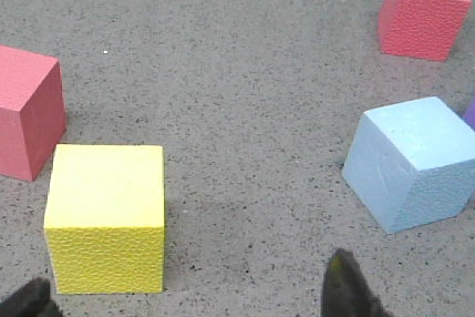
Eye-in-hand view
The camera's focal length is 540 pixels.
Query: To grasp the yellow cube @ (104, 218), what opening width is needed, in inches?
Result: around 2.3 in
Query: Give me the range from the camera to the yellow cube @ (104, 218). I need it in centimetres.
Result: around 27.4 cm
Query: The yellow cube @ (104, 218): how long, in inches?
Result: around 3.3 in
